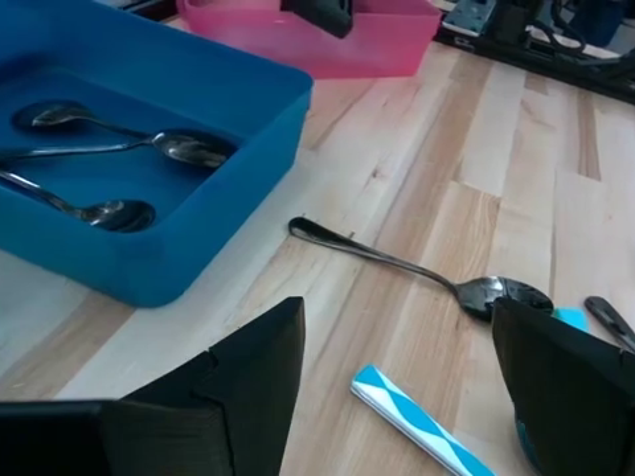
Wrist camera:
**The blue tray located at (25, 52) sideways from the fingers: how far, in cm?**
left by 28.2cm

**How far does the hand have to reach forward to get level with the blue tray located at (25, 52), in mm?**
278mm

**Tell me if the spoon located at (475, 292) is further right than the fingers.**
yes

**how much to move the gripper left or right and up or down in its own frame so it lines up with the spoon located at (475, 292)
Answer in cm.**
right by 6.0cm and down by 6.4cm

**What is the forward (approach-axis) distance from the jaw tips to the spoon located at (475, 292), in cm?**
14.1cm

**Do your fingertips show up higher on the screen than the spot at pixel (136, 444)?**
yes

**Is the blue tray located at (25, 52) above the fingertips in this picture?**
yes

